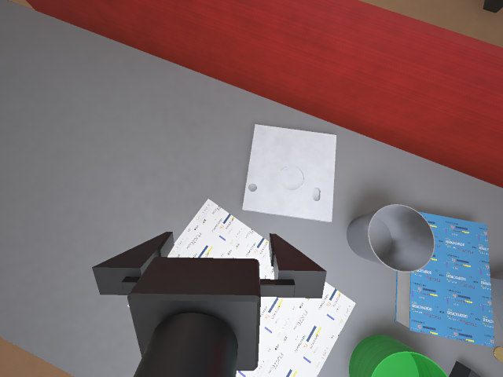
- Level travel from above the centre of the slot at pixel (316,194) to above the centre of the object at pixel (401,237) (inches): 4.5
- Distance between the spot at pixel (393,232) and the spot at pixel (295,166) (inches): 7.7
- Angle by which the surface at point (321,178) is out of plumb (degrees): 90
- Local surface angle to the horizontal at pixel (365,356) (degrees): 85
